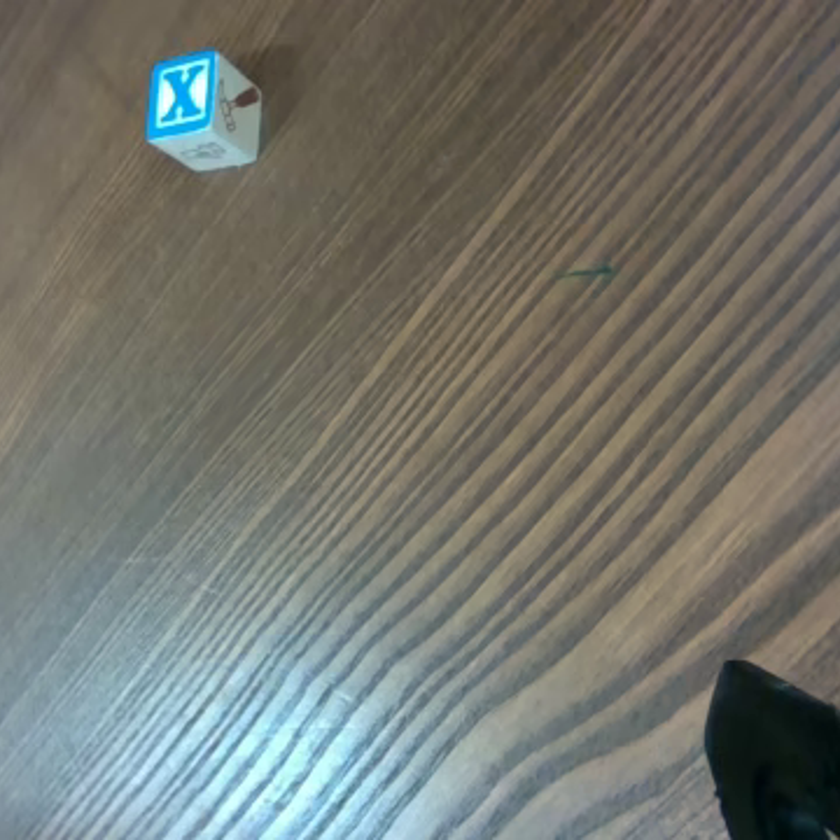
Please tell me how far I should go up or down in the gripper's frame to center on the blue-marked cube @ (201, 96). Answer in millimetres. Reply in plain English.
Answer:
The up/down offset of the blue-marked cube @ (201, 96) from the tool axis, in the gripper's own frame, is 64 mm up.
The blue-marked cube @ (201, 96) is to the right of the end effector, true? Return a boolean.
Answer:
False
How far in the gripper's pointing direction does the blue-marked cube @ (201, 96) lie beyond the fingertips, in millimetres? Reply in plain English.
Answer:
The forward distance from the fingertips along the tool axis to the blue-marked cube @ (201, 96) is 215 mm.
